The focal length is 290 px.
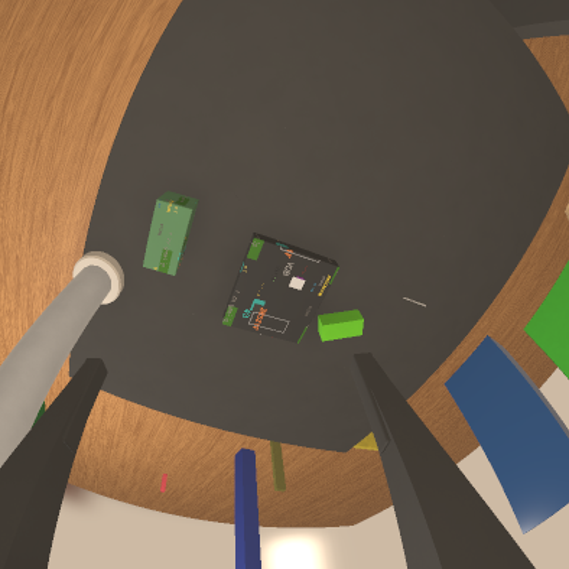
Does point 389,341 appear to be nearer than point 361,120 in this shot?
No

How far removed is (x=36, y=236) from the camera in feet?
3.885

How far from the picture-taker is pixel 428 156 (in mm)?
394

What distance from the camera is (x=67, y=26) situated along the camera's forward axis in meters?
0.712

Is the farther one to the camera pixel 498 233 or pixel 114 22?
pixel 114 22

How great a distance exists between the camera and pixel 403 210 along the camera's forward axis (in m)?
0.433

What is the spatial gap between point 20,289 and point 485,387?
3377 millimetres

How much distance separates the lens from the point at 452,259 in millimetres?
490

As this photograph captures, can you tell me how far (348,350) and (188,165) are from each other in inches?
17.08

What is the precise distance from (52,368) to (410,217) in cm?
52.9

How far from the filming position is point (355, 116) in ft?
1.169

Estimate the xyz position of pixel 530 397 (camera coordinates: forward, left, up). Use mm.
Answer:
(1448, -1763, -760)

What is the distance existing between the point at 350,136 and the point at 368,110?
0.164 ft

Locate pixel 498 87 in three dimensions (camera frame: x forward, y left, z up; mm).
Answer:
(339, -390, 345)

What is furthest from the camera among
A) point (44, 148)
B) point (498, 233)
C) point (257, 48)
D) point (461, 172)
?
point (44, 148)

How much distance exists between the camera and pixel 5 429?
5.18 inches

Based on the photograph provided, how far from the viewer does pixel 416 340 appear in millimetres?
574
